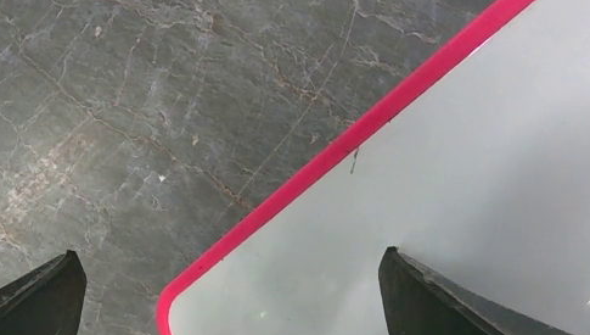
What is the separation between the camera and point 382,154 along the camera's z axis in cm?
14.8

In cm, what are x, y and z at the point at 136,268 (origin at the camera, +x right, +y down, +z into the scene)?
(-7.5, 4.7, 23.8)

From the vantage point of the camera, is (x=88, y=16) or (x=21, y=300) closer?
(x=21, y=300)

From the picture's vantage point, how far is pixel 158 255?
241mm

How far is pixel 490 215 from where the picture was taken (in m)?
0.14

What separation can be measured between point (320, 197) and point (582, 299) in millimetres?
73

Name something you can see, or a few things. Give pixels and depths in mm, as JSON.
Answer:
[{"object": "whiteboard", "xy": [515, 155], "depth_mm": 137}]

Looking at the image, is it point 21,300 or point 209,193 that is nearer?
point 21,300

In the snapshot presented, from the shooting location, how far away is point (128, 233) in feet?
0.79

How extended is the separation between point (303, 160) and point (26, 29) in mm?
151

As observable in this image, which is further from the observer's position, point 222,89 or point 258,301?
point 222,89

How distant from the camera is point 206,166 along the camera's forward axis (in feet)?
0.82

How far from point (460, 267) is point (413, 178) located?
2.9cm

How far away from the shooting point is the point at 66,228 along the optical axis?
0.24m

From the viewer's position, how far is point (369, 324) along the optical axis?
0.552 ft

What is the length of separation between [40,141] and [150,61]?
66 mm

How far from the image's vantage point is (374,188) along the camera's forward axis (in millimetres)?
152

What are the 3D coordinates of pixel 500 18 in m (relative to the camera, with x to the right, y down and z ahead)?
(0.046, -0.033, 0.128)
